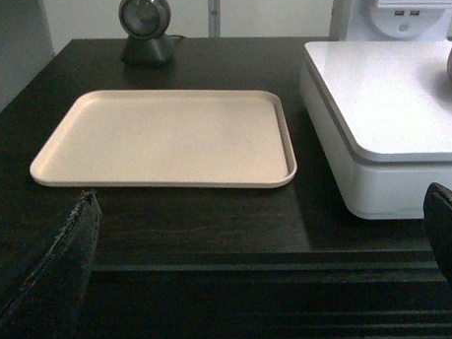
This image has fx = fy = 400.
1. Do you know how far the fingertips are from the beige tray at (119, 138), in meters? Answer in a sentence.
The beige tray at (119, 138) lies roughly 0.443 m from the fingertips.
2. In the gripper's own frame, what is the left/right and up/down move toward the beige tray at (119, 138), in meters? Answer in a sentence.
The alignment correction needed for the beige tray at (119, 138) in the gripper frame is 0.146 m left and 0.215 m down.
